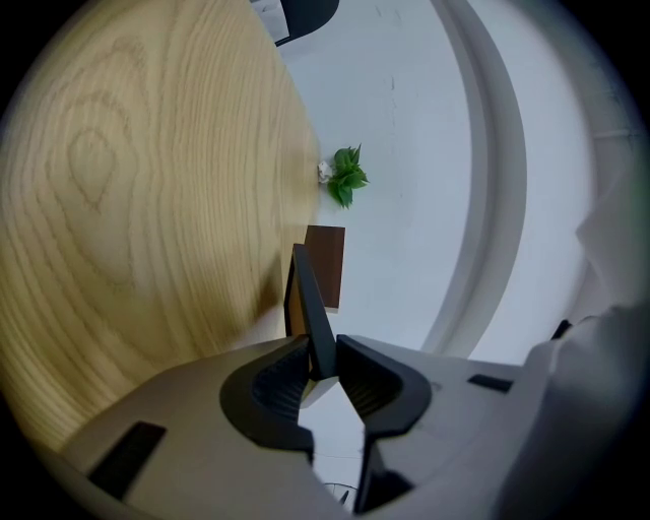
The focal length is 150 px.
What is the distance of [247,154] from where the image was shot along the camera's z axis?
12.0 centimetres

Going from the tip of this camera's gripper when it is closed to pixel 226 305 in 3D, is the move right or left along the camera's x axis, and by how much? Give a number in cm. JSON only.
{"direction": "left", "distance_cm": 9.4}

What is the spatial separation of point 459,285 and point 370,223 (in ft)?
1.774

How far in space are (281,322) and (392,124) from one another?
2.401 ft

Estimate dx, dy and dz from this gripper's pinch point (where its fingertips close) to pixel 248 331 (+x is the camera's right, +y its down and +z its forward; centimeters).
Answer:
(-9.4, 2.6, 4.3)

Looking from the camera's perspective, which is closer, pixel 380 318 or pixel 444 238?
pixel 444 238

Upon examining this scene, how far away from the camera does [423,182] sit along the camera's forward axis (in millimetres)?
490

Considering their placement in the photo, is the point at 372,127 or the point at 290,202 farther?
the point at 372,127

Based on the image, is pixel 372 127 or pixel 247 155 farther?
pixel 372 127

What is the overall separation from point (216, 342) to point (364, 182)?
58.7cm

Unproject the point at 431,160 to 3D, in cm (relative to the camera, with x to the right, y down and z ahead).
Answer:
(40.7, -38.6, 46.1)

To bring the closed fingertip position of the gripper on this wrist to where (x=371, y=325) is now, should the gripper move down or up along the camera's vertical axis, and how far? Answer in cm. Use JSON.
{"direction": "down", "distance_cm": 25.6}

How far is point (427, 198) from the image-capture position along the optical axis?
1.657 ft

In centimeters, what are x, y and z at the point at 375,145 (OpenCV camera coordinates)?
(18.2, -42.2, 47.0)

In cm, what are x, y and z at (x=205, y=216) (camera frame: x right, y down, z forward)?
(-8.3, -3.0, 8.8)

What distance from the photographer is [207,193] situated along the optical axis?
0.086 meters

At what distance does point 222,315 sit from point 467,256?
0.855 m

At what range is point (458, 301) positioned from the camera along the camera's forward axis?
615mm

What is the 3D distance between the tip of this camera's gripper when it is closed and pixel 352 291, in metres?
0.545

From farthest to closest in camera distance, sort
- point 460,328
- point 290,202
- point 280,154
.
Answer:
point 460,328 → point 290,202 → point 280,154

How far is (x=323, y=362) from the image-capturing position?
0.301 feet

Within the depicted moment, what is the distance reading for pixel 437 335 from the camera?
0.681 m

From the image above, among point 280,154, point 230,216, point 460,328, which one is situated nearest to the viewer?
point 230,216

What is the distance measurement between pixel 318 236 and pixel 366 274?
0.314m

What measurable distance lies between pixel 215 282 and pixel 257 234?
76mm

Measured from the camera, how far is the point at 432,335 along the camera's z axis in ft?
2.238

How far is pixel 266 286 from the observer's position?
0.197 meters
